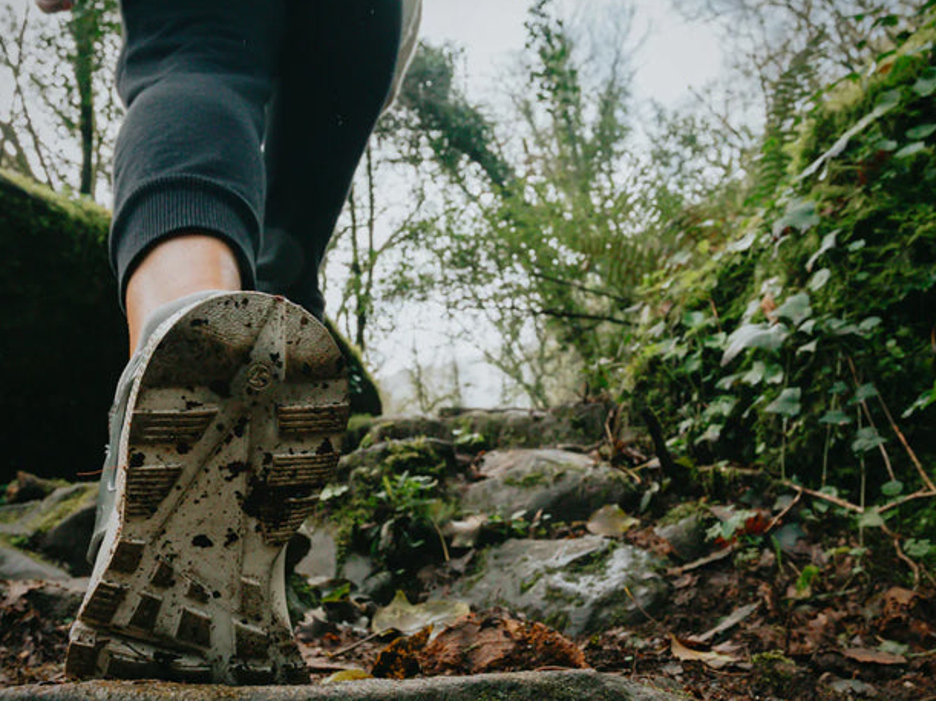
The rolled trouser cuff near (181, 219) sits 55.7 cm from the camera.
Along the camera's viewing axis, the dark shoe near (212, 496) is 51.2 cm out.
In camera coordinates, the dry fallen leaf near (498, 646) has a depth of 60.9 cm.
